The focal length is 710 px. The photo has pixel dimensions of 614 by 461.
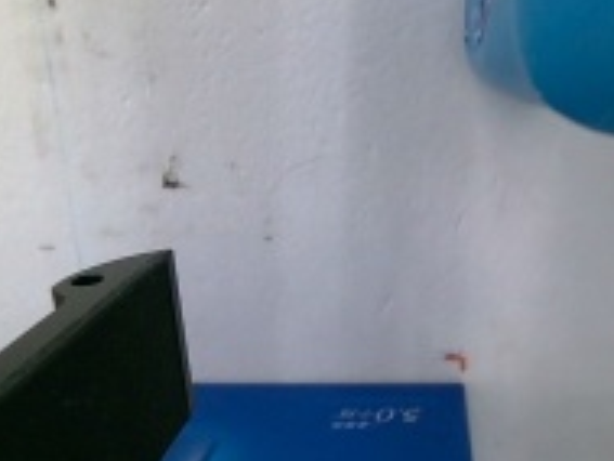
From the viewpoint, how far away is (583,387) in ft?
0.942

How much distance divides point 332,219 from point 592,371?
5.07 inches

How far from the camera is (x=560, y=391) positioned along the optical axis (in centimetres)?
28.9

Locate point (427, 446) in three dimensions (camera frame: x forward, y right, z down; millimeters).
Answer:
(247, 43, 77)

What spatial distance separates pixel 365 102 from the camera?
10.81 inches

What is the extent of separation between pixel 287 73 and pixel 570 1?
178 millimetres

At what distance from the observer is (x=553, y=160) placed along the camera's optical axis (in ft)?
0.877

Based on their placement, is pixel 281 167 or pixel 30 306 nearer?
pixel 281 167

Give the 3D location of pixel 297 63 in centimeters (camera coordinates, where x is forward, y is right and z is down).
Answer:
(27.5, -0.2, -6.3)

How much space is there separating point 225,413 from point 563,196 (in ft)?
0.519

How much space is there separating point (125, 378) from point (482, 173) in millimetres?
211

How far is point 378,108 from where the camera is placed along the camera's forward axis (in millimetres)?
274

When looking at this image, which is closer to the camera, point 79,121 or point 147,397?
point 147,397

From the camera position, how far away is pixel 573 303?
0.279 meters

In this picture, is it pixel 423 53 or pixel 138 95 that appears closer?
pixel 423 53

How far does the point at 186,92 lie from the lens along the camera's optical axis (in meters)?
0.285

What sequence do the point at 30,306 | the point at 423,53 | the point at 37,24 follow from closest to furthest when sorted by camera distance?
the point at 423,53 → the point at 37,24 → the point at 30,306

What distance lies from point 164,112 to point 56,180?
51 mm

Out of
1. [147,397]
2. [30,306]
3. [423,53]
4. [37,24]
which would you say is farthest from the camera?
[30,306]

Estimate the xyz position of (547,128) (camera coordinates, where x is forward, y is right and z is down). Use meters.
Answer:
(0.265, 0.093, -0.040)

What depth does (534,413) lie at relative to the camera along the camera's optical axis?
0.293 metres

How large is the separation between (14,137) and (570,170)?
0.706 ft

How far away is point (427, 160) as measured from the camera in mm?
276
